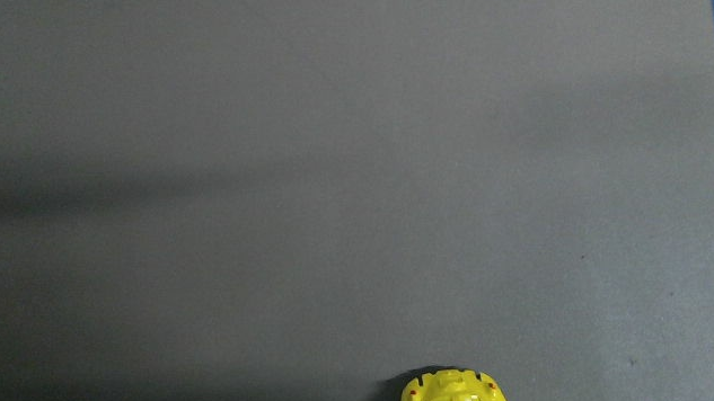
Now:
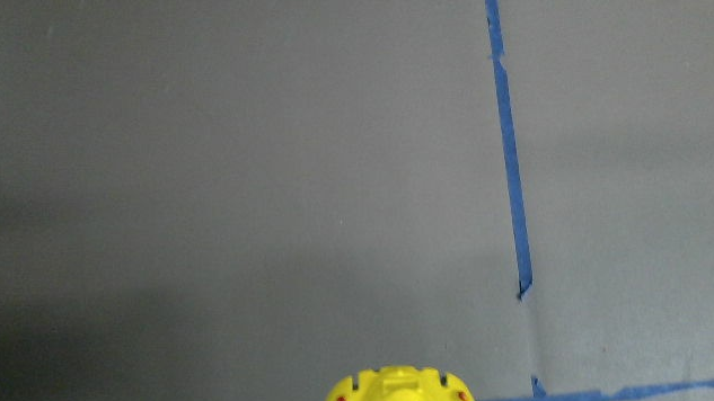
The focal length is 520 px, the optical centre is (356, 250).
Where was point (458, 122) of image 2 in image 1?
out of view
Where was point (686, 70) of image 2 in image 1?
out of view
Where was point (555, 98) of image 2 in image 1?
out of view
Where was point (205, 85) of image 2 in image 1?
out of view
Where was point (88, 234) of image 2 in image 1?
[108, 143]
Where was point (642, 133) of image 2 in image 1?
out of view
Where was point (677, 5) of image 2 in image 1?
out of view
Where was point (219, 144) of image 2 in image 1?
[278, 11]
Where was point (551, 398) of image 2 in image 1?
out of view
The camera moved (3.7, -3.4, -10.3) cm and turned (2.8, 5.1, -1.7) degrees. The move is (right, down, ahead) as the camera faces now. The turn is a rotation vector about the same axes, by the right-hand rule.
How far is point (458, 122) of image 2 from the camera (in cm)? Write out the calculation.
Same point in image 1: out of view, so can't triangulate
Depth by eye ≈ 37.7 cm
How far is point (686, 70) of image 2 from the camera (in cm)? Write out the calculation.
Same point in image 1: out of view, so can't triangulate
Depth by eye ≈ 38.6 cm
